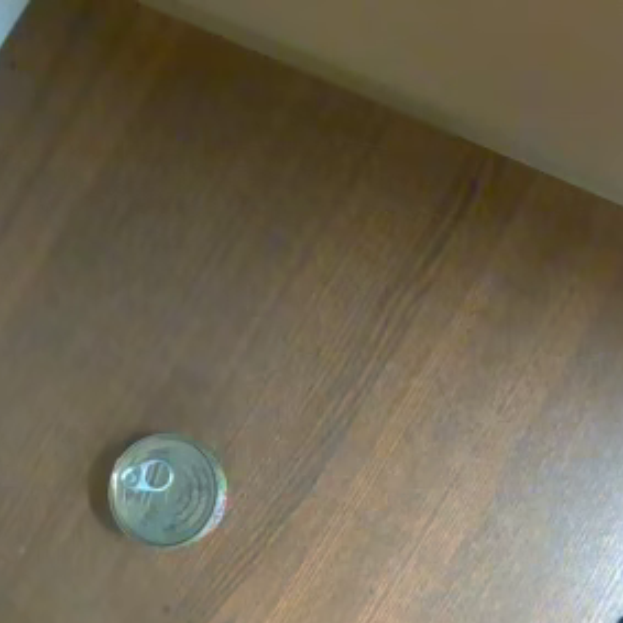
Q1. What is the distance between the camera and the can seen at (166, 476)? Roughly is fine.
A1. 48 cm

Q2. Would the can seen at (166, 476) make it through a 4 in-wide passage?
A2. yes

